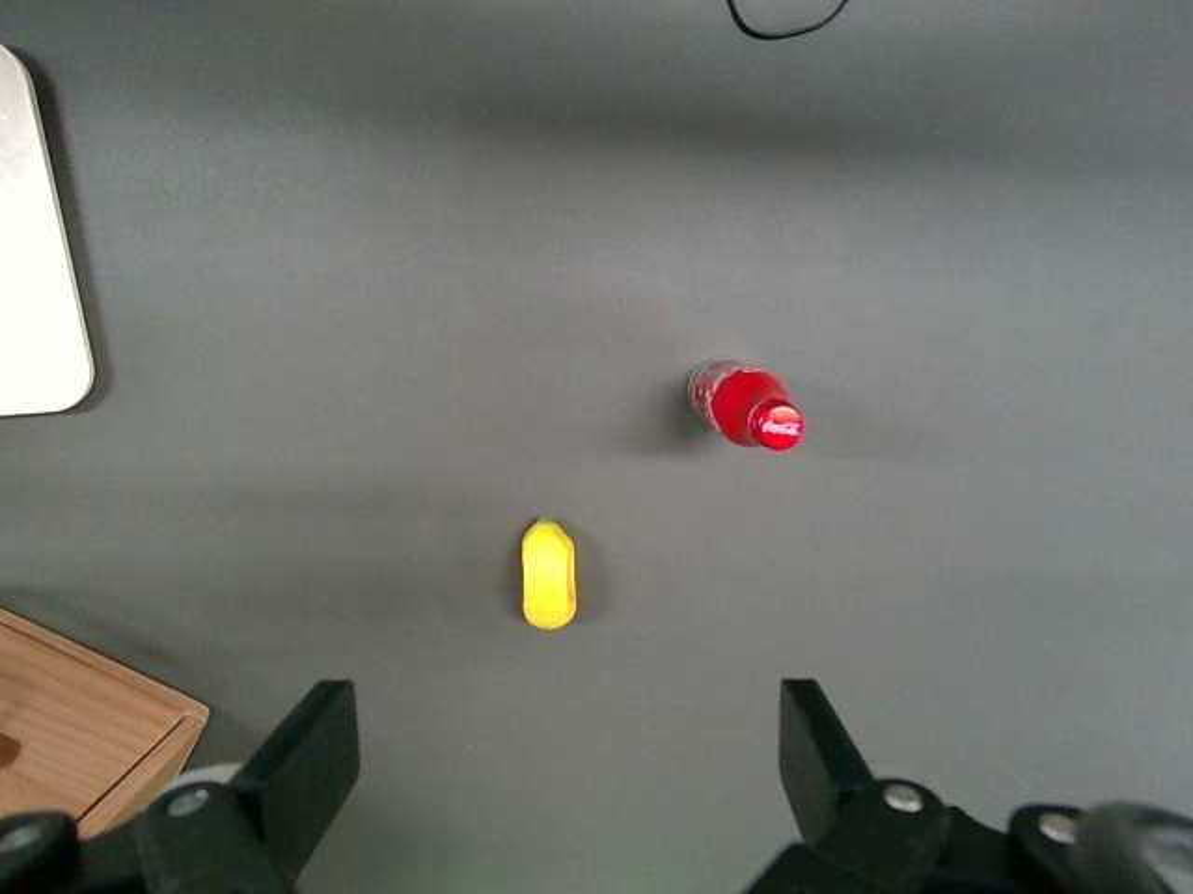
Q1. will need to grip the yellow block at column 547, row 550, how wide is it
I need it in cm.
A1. The estimated width of the yellow block at column 547, row 550 is 3.8 centimeters.

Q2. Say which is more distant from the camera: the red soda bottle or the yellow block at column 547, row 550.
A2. As for the red soda bottle and the yellow block at column 547, row 550, the farther away is the yellow block.

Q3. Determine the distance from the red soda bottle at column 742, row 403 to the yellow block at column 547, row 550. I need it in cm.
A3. Measured in 3D, the distance from the red soda bottle at column 742, row 403 to the yellow block at column 547, row 550 is 20.6 centimeters.

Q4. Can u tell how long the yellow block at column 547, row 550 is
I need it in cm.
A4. At full length, the yellow block at column 547, row 550 measures close to 8.6 centimeters.

